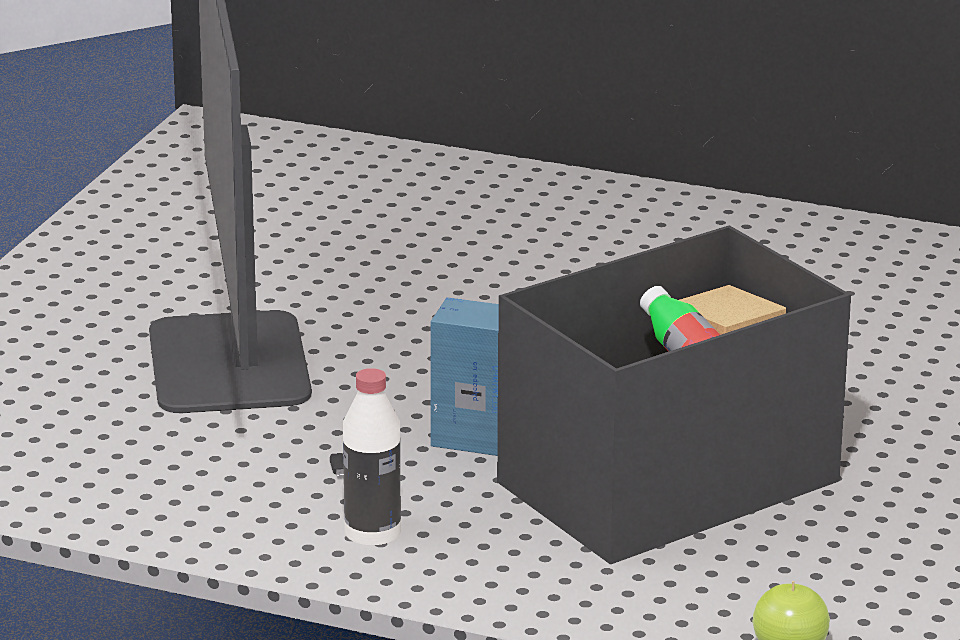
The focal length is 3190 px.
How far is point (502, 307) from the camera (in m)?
3.26
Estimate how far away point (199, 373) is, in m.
3.55
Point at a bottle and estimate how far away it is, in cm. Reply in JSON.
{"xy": [371, 463], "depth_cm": 320.0}
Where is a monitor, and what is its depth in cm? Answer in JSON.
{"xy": [208, 340], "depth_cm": 362.2}
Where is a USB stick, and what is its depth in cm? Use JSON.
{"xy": [337, 464], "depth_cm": 337.4}
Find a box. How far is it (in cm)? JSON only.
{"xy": [464, 376], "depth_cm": 337.5}
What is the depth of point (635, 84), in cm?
399.9
